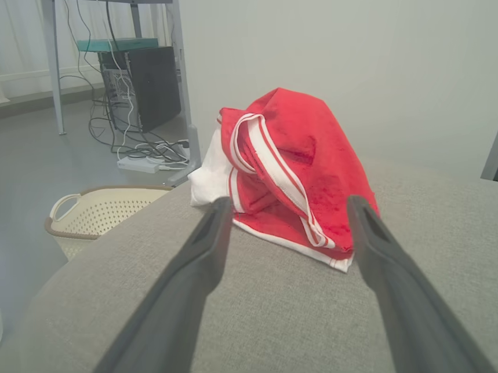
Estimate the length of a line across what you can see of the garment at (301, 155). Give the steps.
Actual size ≈ 15.8 cm
Endpoints: (263, 239), (326, 104)
Apparent size = √((326 - 263)² + (239 - 104)²) = 149 px
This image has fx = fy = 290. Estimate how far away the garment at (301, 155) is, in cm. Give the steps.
Depth = focal length × actual size / apparent size = 290 × 15.8 / 149 = 30.8 cm
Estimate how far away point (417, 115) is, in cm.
72.6
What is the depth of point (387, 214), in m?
0.332
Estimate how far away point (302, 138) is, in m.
0.288
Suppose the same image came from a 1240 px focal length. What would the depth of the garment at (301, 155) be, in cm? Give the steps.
Depth = focal length × actual size / apparent size = 1240 × 15.8 / 149 = 131.5 cm
